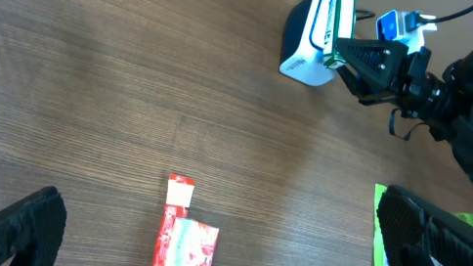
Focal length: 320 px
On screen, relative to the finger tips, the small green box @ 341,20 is higher.
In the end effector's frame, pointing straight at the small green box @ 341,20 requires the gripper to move down.
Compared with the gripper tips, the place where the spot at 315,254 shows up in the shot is lower.
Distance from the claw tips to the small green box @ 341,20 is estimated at 414 mm.
